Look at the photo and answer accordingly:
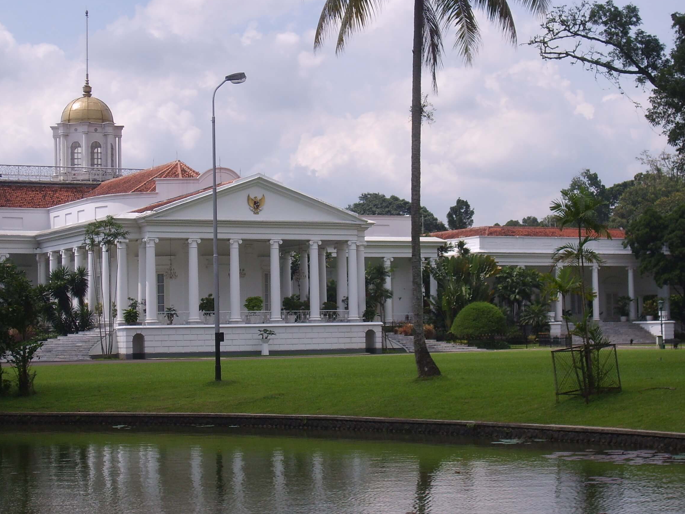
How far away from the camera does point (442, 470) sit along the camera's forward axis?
45.4ft

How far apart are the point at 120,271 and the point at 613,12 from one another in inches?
1097

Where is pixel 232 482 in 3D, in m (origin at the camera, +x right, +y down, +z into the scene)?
(-1.39, 2.86, 12.94)

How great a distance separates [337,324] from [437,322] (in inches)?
340

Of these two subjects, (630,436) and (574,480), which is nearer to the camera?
(574,480)

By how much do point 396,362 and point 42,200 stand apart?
36.9 m

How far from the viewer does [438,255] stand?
194ft

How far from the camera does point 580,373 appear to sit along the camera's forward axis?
22.4 metres

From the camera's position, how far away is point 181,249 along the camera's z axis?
5225cm

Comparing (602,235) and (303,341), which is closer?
(303,341)

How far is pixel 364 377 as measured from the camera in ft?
85.2

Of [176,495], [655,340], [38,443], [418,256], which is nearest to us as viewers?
[176,495]

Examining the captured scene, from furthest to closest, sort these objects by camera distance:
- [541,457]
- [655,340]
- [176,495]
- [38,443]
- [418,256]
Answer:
[655,340]
[418,256]
[38,443]
[541,457]
[176,495]

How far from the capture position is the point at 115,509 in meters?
11.3

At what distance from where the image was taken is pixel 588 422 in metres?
17.5

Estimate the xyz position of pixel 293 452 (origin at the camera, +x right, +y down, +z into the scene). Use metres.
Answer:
(-0.77, 3.09, 16.20)

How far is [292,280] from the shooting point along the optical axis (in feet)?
205

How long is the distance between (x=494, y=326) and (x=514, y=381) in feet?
87.4

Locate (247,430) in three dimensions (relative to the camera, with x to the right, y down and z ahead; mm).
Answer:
(-1851, 3376, 19857)

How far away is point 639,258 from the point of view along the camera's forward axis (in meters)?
60.0

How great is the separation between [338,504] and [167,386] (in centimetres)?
1492

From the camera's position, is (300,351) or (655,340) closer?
(300,351)

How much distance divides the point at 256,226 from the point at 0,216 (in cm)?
1914
